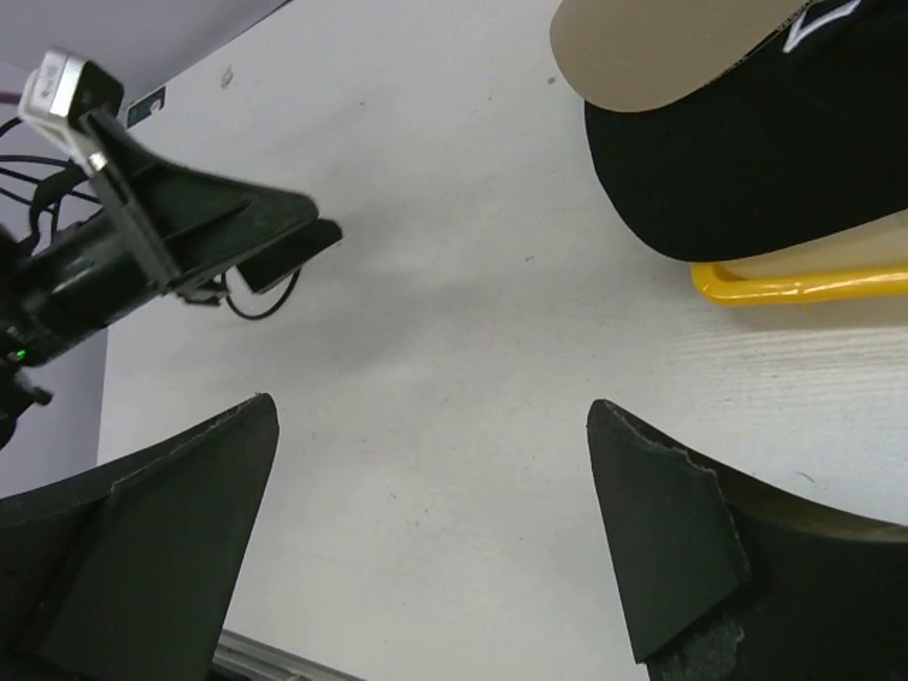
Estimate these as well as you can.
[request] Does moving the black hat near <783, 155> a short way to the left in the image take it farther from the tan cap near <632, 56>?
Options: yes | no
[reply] no
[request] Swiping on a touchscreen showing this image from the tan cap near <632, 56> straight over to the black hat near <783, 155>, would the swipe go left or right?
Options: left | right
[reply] right
